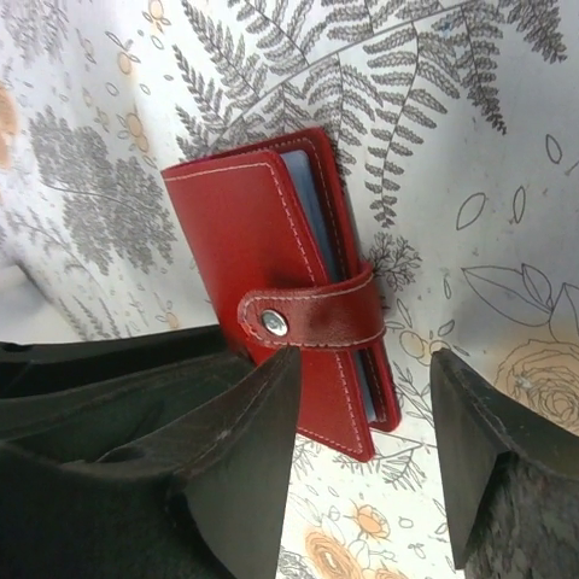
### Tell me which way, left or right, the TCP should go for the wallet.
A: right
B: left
B

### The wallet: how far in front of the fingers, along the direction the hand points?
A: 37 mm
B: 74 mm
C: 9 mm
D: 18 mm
A

